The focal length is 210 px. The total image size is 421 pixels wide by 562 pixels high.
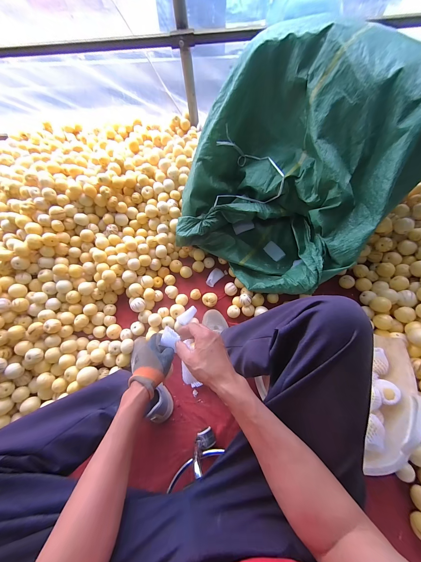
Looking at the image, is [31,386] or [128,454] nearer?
[128,454]

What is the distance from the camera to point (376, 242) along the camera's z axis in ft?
2.894

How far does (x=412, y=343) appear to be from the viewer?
67.8 cm

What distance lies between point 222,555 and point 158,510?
118 mm

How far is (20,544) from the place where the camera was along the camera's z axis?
11.97 inches

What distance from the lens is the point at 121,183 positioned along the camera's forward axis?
3.024 feet

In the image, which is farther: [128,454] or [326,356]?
[128,454]

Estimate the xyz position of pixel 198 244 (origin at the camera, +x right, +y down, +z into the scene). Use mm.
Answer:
(-48, -151, 859)

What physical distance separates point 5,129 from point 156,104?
0.922 m

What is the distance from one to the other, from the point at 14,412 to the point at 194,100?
1.554 metres

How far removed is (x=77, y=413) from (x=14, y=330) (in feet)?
1.553

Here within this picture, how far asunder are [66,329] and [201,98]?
52.85 inches

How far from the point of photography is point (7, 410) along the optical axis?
2.267ft

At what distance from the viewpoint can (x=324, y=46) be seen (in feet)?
2.008

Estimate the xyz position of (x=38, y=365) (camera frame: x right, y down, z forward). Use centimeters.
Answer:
(-60.3, 29.4, 72.7)

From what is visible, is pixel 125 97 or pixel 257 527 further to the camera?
pixel 125 97

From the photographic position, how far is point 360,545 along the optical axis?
23.4cm

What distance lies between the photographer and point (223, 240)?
852 mm

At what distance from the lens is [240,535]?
0.944 ft

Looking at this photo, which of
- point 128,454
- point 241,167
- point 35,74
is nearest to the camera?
point 128,454

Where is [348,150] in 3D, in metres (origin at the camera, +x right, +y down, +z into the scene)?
(0.422, -0.399, 0.637)

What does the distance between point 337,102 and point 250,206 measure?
369mm

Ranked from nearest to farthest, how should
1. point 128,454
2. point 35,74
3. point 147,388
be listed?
point 128,454 < point 147,388 < point 35,74
